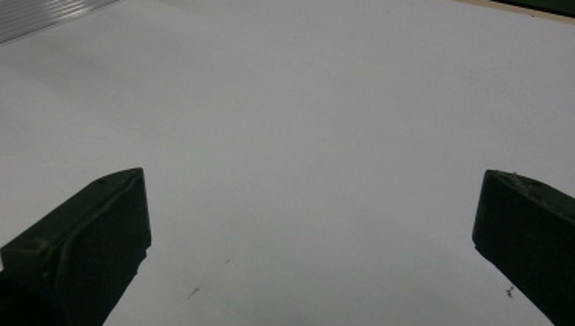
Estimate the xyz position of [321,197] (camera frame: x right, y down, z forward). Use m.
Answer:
(0.018, 0.018, 0.175)

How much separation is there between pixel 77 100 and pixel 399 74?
23.3 centimetres

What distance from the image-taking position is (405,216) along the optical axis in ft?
0.55

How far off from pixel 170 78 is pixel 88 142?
0.254ft

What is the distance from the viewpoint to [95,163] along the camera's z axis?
0.621 feet

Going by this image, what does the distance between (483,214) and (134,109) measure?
0.21 metres

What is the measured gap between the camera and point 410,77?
253 millimetres

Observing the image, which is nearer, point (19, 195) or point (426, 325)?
point (426, 325)

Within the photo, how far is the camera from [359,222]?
0.17 metres

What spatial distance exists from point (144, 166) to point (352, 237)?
0.12 meters

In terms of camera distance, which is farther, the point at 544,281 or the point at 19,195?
the point at 19,195

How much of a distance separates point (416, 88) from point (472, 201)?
10.1 cm

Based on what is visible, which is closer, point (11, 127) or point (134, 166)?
point (134, 166)

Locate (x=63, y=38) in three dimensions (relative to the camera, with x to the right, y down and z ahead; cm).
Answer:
(-19.8, -11.0, 29.0)

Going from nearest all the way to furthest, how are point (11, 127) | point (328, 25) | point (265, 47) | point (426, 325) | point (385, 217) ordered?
point (426, 325) → point (385, 217) → point (11, 127) → point (265, 47) → point (328, 25)

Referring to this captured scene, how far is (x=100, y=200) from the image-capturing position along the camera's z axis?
7.1cm

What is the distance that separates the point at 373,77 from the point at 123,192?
0.21 meters

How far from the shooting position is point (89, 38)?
29.1 cm

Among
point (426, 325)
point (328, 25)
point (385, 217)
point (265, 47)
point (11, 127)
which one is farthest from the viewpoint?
point (328, 25)

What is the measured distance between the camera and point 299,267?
0.15 metres

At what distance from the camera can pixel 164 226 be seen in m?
0.16

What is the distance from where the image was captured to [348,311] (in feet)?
0.45

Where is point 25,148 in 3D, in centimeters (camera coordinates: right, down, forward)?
(-15.6, -0.8, 19.6)
